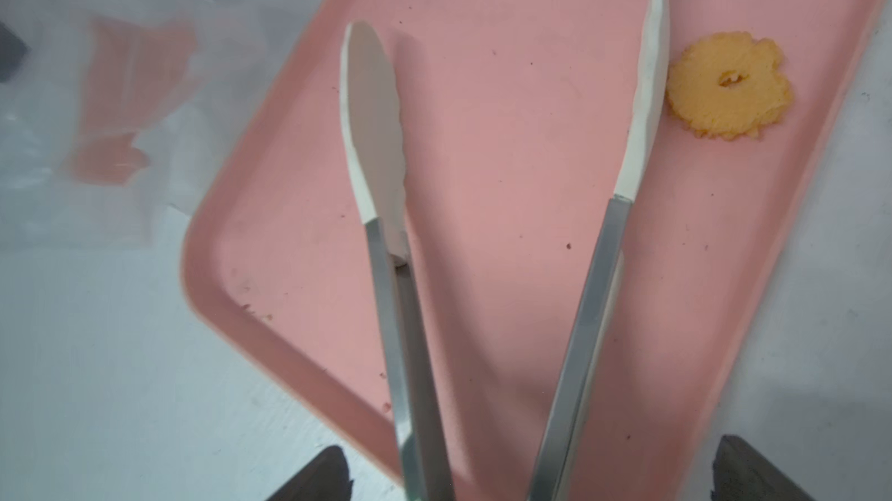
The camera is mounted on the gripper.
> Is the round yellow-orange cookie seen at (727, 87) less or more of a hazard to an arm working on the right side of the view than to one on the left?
More
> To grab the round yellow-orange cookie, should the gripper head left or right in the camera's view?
Right
